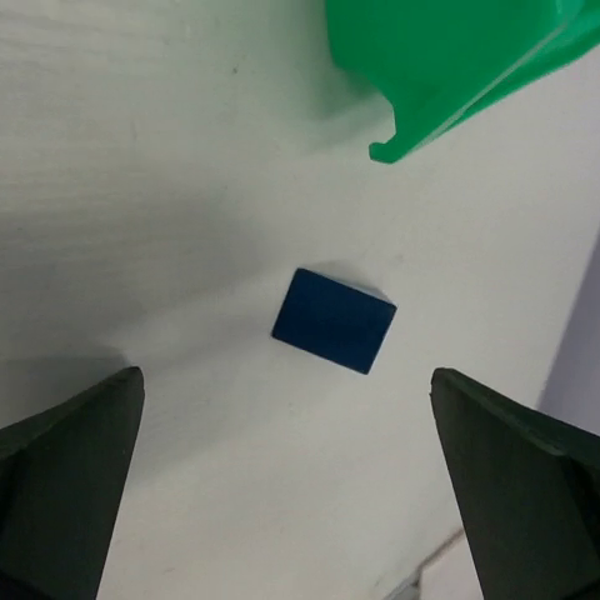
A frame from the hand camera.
Question: Is the dark blue block leftwards compared to the claw?
Answer: no

Question: Quick one: lateral offset from the jaws to the green bin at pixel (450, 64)? A rough figure will do.
Answer: right: 38 mm

Question: Would the green bin remain out ahead of the end effector after it moves 20 mm forward?
Answer: yes

Question: What's the camera's distance to the dark blue block? A rough figure will do.
Answer: 183 mm

